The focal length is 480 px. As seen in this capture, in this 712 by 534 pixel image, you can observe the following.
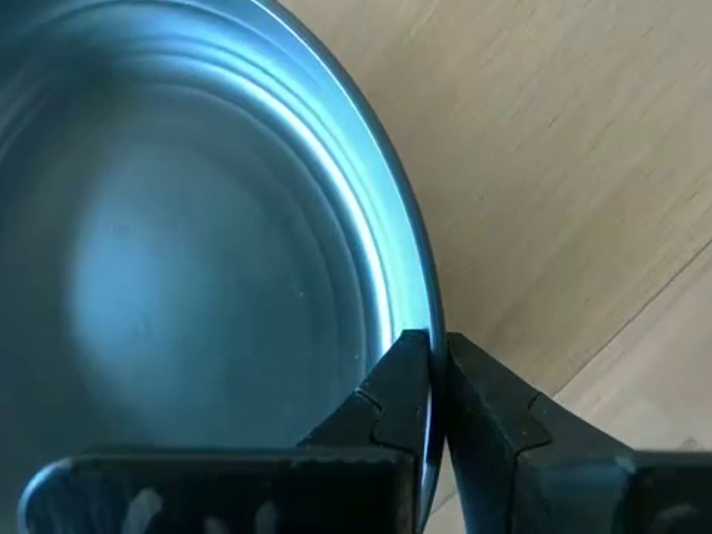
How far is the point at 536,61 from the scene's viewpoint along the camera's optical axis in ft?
0.81

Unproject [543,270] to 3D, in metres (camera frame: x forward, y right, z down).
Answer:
(0.254, 0.103, 0.002)

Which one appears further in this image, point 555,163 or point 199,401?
point 555,163

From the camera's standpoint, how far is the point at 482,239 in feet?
0.87

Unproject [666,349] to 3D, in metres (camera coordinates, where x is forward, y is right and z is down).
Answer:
(0.237, 0.162, 0.043)

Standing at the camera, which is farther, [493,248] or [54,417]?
[493,248]

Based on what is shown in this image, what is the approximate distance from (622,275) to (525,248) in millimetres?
51

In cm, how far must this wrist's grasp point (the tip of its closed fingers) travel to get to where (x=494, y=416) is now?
4.2

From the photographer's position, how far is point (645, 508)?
0.114 ft

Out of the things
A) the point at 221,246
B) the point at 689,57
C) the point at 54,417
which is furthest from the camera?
the point at 689,57

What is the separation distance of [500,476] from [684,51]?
256mm

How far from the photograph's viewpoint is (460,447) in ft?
0.27

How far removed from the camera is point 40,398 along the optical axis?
6.76 inches

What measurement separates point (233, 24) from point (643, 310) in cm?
23.1

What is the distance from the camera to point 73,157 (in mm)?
161

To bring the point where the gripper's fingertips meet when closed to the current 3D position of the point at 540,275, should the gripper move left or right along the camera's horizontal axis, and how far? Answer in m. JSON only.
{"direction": "right", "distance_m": 0.082}

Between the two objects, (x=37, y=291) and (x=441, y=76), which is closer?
(x=37, y=291)

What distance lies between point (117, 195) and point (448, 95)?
18.1 cm

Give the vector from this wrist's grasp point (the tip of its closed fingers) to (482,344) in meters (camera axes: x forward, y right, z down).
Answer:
(0.160, 0.053, 0.024)

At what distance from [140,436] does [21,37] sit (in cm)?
12.7

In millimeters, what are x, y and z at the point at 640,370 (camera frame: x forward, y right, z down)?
(241, 151, 55)

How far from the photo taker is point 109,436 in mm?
166

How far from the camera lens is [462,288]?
270 mm

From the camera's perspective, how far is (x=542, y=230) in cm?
25.3

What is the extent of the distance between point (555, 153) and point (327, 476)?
0.25 m

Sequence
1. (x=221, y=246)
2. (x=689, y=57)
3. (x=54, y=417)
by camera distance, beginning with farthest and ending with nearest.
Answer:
(x=689, y=57), (x=54, y=417), (x=221, y=246)

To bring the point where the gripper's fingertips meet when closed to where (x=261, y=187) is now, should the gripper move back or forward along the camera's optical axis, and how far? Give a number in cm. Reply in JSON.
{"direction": "forward", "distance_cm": 3.2}
